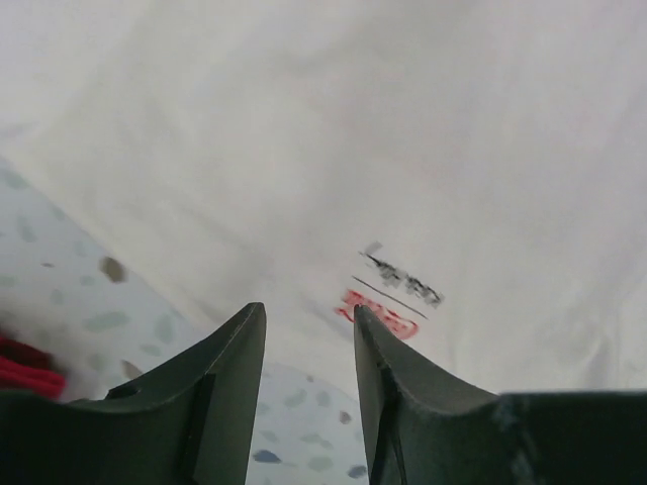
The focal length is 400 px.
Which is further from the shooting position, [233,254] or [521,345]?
[521,345]

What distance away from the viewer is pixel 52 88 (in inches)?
8.91

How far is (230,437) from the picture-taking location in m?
0.093

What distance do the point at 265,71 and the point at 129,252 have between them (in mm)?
143

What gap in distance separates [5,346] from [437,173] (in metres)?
0.309

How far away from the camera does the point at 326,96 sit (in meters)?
0.234

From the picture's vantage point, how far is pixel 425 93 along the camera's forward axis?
0.774ft

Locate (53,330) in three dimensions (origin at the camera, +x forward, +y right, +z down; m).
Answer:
(0.268, -0.191, 0.059)

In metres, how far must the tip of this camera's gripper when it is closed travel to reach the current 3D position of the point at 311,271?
0.116

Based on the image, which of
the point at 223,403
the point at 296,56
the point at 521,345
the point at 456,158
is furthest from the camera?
the point at 521,345

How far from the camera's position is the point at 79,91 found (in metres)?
0.227

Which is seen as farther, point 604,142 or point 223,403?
point 604,142

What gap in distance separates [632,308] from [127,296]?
1.166 feet

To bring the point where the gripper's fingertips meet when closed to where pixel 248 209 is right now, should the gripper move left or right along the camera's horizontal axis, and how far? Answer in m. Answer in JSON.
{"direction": "left", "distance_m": 0.044}

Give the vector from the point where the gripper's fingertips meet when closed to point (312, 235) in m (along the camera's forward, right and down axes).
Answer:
(0.109, -0.003, -0.031)

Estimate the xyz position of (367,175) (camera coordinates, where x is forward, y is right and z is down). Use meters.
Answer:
(0.248, 0.023, -0.044)

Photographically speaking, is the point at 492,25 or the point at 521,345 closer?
the point at 492,25

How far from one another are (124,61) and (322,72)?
114 mm

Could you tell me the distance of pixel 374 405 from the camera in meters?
0.086

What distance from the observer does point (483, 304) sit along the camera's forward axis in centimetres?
27.6

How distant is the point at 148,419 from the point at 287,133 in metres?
0.209

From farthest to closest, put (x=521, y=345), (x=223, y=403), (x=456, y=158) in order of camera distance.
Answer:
(x=521, y=345)
(x=456, y=158)
(x=223, y=403)

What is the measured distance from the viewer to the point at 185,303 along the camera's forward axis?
10.48 inches

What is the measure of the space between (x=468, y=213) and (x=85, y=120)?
0.243 m

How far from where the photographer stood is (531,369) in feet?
0.960

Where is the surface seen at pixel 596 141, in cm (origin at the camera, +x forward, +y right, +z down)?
(24.8, 17.0, -6.6)

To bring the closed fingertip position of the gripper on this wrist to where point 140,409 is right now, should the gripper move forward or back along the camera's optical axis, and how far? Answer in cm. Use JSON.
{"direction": "back", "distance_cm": 9.7}
